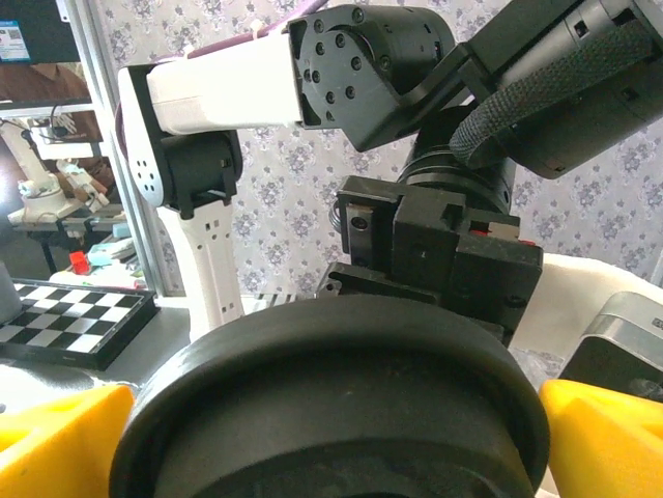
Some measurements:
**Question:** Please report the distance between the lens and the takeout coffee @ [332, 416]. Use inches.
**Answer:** Approx. 2.5 in

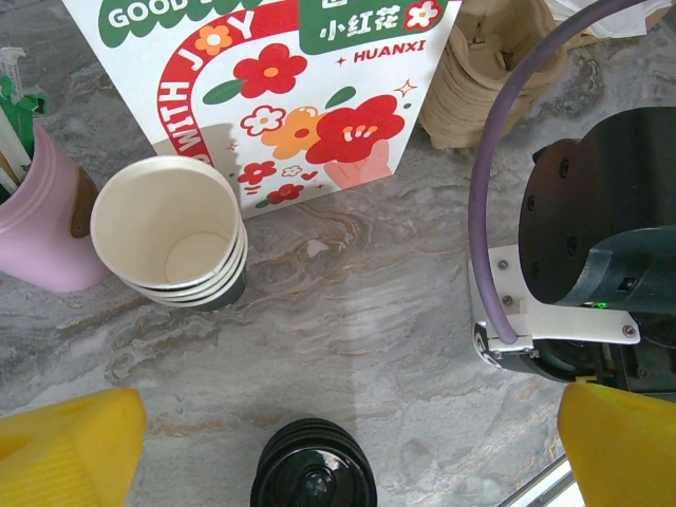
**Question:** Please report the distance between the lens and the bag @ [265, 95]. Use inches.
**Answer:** Approx. 10.8 in

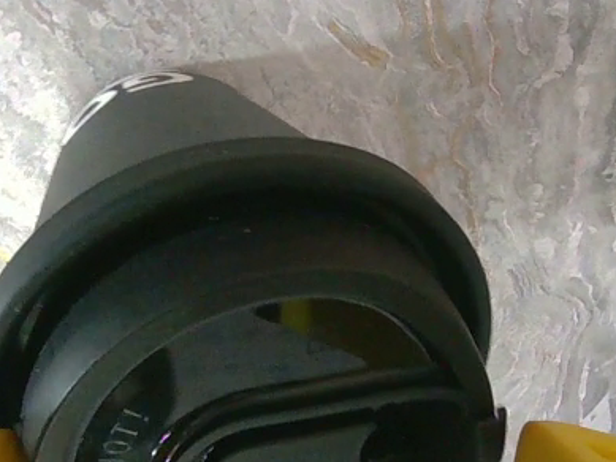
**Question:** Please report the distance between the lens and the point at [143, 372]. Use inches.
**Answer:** Approx. 3.1 in

